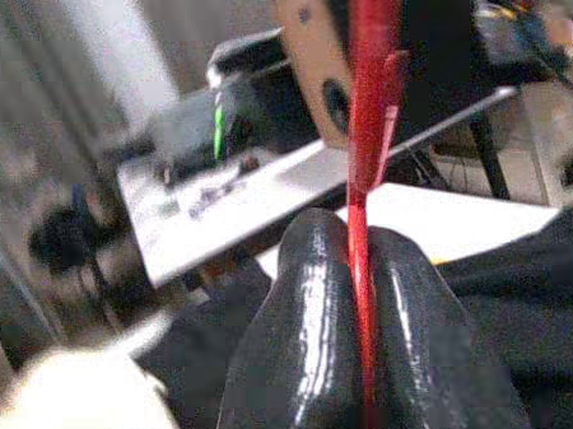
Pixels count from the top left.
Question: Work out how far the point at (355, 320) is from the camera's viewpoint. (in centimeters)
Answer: Its depth is about 6.8 cm.

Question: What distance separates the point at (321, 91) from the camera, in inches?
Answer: About 37.9 in.

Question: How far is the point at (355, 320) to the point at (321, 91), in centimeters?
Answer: Roughly 92.9 cm.

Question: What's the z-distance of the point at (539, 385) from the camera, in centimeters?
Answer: Estimated at 23.1 cm.

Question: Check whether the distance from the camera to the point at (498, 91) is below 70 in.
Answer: Yes

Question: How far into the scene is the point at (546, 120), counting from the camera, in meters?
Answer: 0.959 m, roughly.

